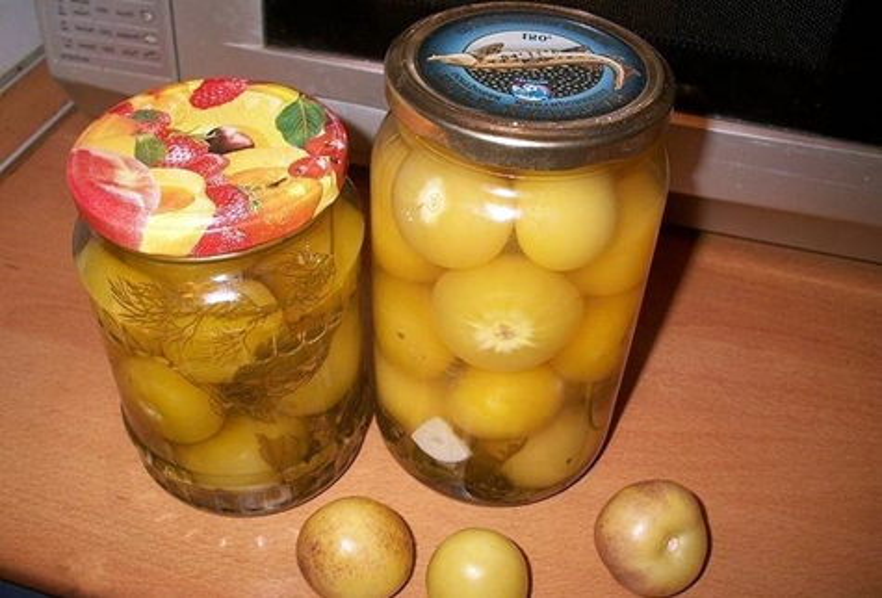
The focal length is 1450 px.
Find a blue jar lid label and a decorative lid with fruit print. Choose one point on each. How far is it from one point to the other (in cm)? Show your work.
Blue jar lid label: pixel (531, 67), depth ~ 43.4 cm
Decorative lid with fruit print: pixel (208, 168), depth ~ 43.3 cm
Gap across the image ~ 10.1 cm
Depth gap = 43.4 - 43.3 = 0.1 cm
Straight-line distance = sqrt(gap across the image**2 + depth gap**2) = sqrt(10.1**2 + 0.1**2) = 10.1 cm
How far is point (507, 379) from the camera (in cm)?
45.2
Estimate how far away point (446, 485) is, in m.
0.490
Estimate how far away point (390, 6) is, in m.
0.516
